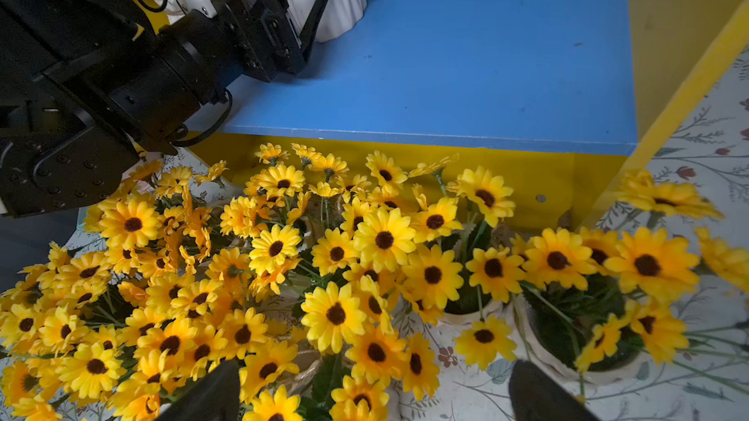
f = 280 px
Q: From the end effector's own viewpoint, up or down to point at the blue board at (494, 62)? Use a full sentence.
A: In the wrist camera image, pointing straight at the blue board requires the gripper to move up.
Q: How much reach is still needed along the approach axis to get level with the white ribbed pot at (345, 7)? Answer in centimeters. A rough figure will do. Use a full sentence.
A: Along where the gripper points, the separation between its tips and the white ribbed pot at (345, 7) is 31 centimetres.
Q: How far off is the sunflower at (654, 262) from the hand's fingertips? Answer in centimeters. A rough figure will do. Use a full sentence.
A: From the end effector fingertips to the sunflower at (654, 262) it is 16 centimetres.
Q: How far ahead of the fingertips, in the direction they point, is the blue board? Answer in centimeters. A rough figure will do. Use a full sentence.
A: Ignoring sideways offset, the blue board is ahead of the fingertips along the approach axis by 21 centimetres.
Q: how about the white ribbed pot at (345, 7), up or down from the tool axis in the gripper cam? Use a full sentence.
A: For the fingers to point right at the white ribbed pot at (345, 7), the wrist-cam view says move up.
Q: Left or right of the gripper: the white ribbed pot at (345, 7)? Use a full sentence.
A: To line up with the white ribbed pot at (345, 7), the gripper must shift left.
